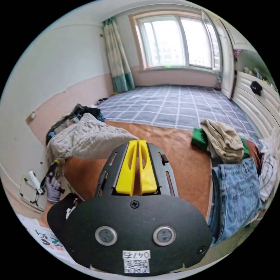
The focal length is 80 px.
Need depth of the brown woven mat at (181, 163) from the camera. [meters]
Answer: about 0.376 meters
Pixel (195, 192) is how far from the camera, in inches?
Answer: about 10.5 inches
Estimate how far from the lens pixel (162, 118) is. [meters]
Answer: about 0.674 meters
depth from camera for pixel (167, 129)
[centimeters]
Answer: about 56.5 centimeters
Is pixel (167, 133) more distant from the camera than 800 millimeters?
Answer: no
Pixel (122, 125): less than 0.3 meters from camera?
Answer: no
